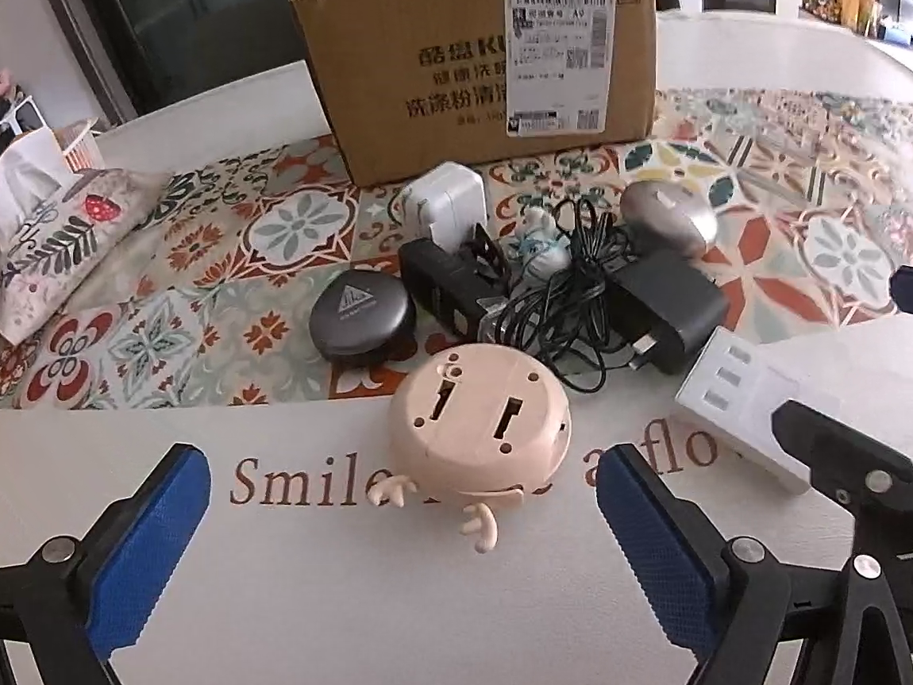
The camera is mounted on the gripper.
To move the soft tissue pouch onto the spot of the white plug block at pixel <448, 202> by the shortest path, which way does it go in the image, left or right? right
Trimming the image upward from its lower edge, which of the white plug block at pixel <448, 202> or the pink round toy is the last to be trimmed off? the white plug block
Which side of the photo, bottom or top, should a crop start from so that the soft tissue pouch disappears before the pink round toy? top
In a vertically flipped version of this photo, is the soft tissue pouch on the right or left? left
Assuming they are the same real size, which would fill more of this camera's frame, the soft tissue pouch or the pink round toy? the pink round toy
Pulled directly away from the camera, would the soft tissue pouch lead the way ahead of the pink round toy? yes
